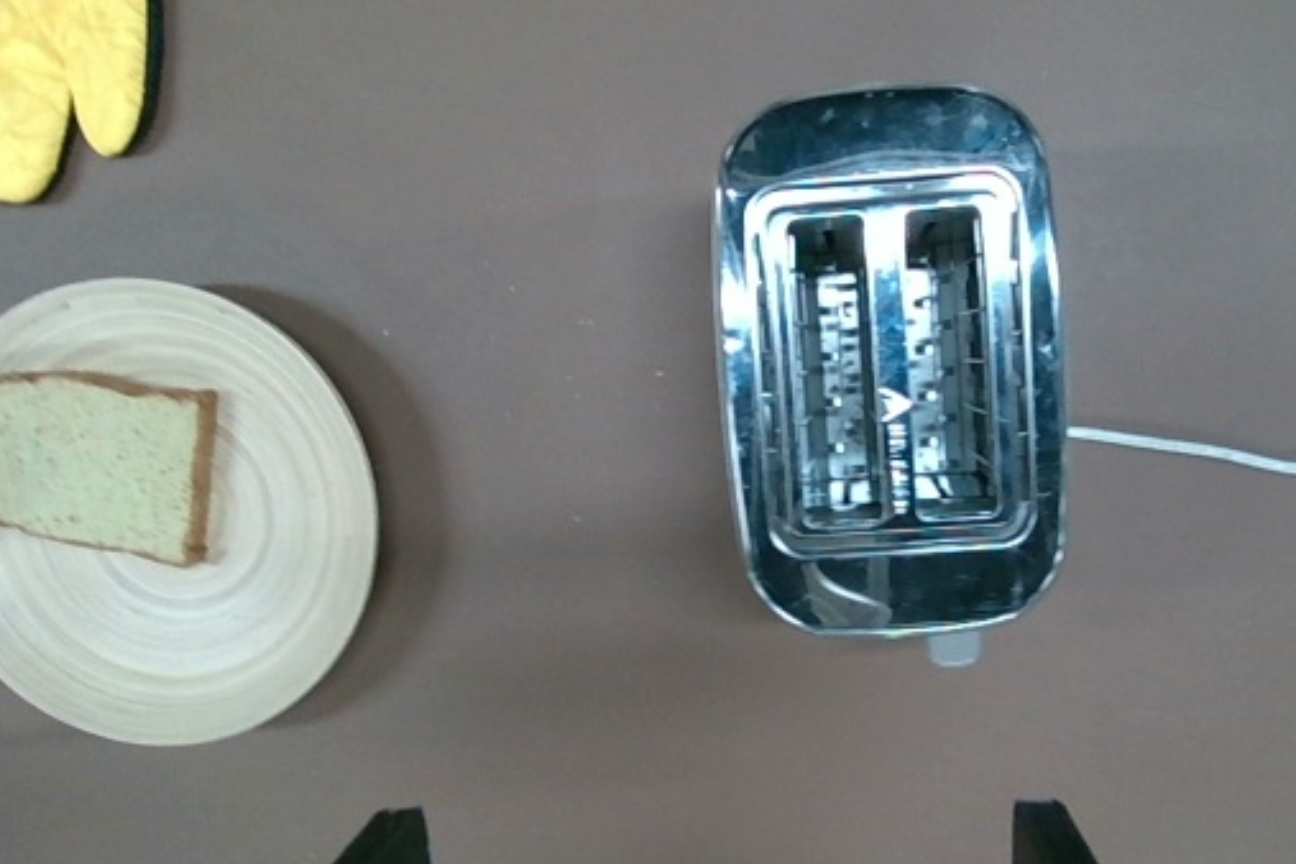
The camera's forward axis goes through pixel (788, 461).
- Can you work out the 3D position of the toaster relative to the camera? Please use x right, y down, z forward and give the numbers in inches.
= (1.8, -1.9, 17.6)
